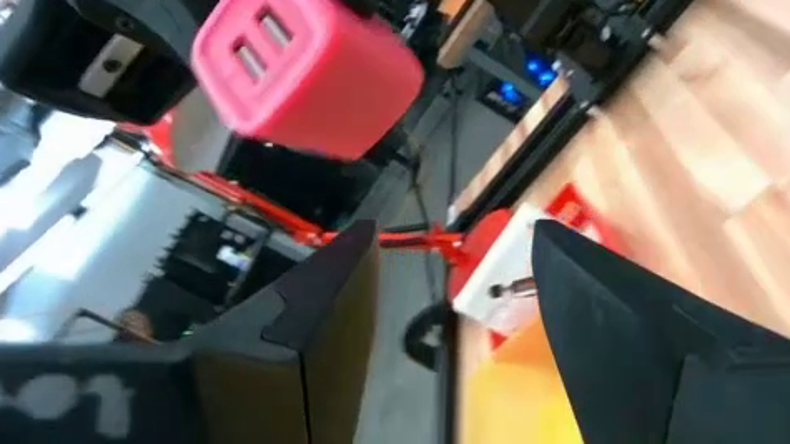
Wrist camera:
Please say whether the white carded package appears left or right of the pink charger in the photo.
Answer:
Right
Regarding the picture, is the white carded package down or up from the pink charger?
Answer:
Down
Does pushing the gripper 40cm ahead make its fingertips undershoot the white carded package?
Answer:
No
